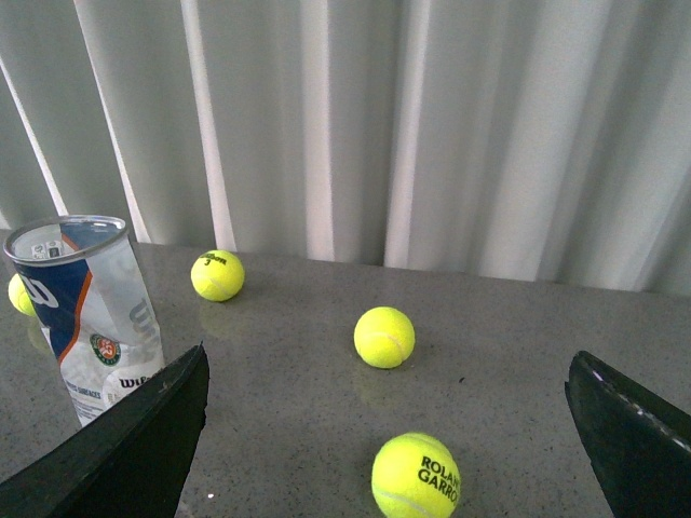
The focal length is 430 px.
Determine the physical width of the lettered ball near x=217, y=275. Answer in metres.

I'd say 0.068 metres.

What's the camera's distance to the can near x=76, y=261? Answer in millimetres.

I'd say 245 millimetres.

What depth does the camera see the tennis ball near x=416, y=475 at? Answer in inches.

11.8 inches.

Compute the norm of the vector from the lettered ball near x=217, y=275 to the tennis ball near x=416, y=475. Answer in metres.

0.358 metres

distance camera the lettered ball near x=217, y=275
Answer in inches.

Roughly 21.8 inches.

